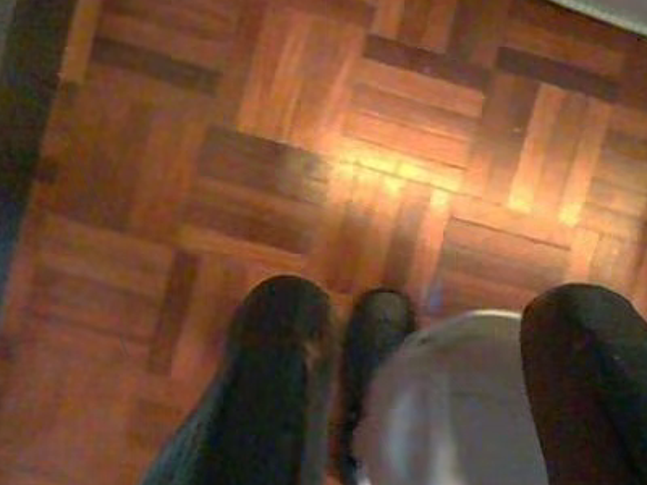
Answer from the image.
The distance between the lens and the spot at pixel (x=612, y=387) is 7.2 centimeters.
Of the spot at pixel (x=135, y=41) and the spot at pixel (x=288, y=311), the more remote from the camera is the spot at pixel (x=135, y=41).
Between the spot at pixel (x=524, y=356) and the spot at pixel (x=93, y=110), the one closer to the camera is the spot at pixel (x=524, y=356).
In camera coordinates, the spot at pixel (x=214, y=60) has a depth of 62.8 centimeters.
